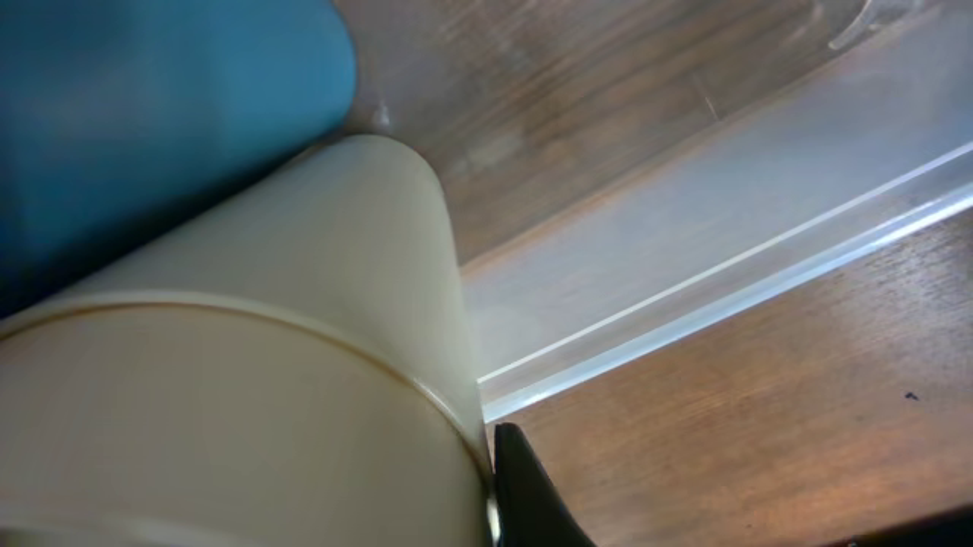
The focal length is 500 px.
> Horizontal alignment with the cream cup at pixel x=230, y=382 requires moving which way, left or right?
Options: right | left
left
> In its own camera frame, must the tool tip rise or drop to point straight at the cream cup at pixel x=230, y=382?
Options: up | down
up
